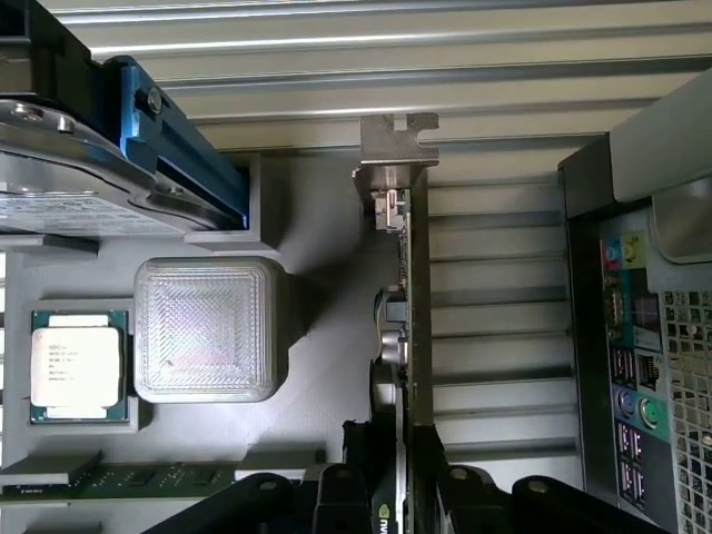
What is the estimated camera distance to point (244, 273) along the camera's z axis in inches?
3.32

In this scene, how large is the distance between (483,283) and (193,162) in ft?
0.520

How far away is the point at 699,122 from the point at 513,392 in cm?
14.8

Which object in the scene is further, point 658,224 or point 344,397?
point 344,397

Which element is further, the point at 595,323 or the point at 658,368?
the point at 595,323

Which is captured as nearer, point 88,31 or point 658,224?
point 658,224

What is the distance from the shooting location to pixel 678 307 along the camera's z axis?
164 millimetres

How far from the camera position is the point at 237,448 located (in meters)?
0.221

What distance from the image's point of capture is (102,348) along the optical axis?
8.19 inches

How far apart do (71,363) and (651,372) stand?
10.26 inches

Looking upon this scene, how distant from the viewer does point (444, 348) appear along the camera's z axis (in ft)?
0.758

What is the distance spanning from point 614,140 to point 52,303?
0.266 metres

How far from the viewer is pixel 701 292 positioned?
152mm

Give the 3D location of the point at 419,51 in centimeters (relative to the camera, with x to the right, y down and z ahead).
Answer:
(3.5, -12.0, 23.7)

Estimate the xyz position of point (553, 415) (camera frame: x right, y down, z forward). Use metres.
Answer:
(0.104, 0.075, 0.228)

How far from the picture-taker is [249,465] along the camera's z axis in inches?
8.00

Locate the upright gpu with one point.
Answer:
(419, 323)

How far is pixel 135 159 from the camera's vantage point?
0.101m
